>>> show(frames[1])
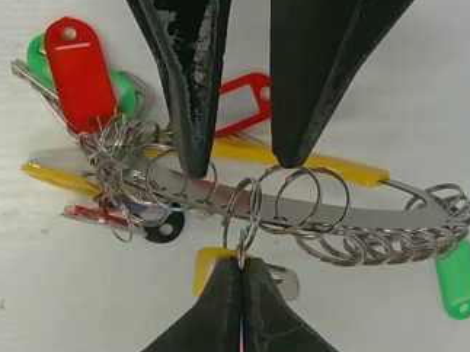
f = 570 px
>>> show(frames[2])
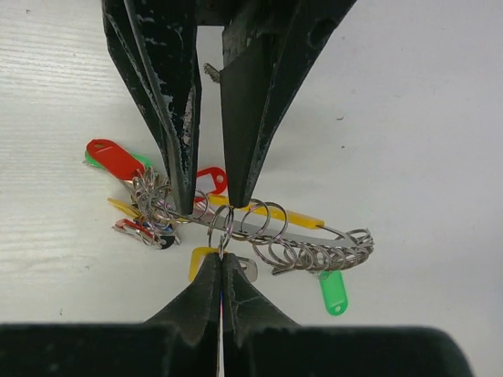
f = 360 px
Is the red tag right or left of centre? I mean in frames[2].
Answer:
left
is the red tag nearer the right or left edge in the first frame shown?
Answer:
left
